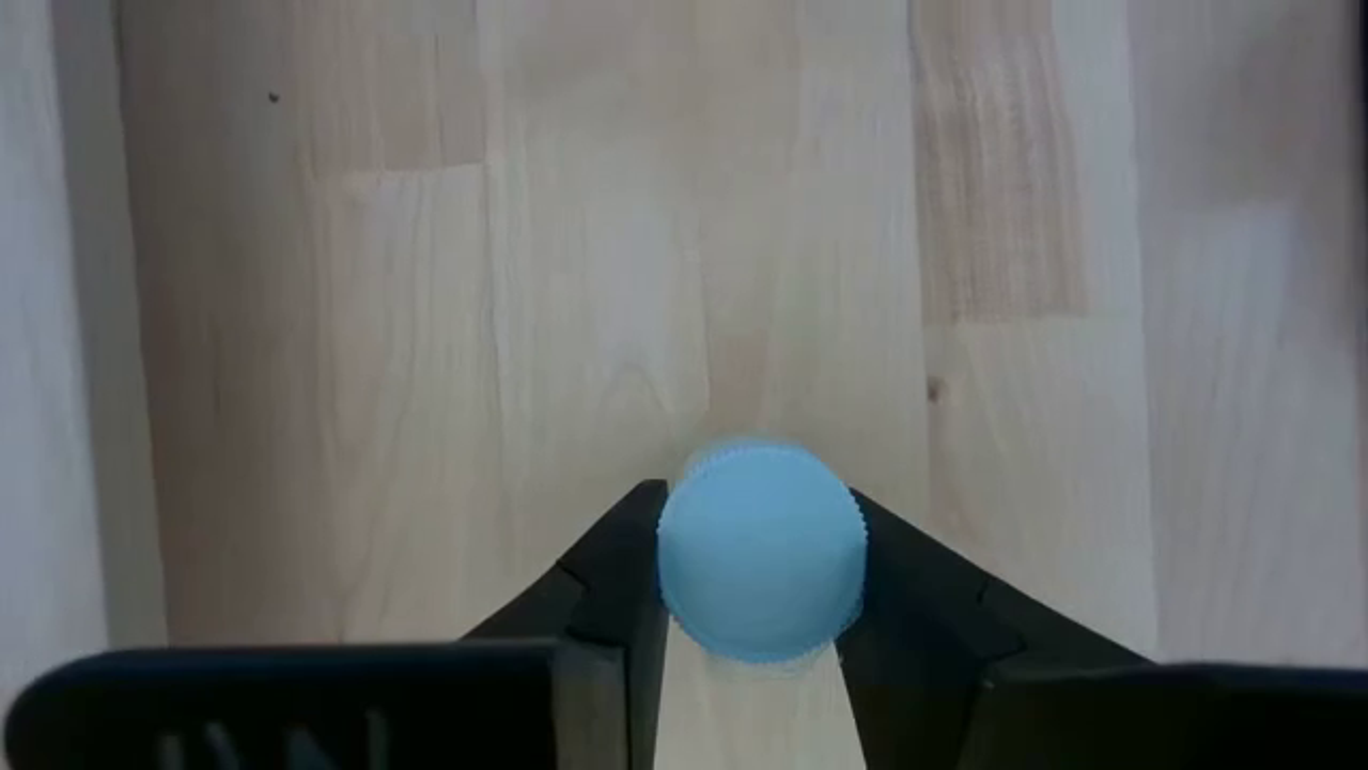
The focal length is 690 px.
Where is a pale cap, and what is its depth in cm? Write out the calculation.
Pixel: (762, 550)
Edges: (762, 441), (762, 661)
Size in pixels = 661 - 441 = 220 px
Actual size ~ 2.6 cm
Distance = focal length * actual size / size in pixels = 690 * 2.6 / 220 = 8.2 cm
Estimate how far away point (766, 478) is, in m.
0.084
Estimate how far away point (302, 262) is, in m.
0.156
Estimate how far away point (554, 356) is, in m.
0.154
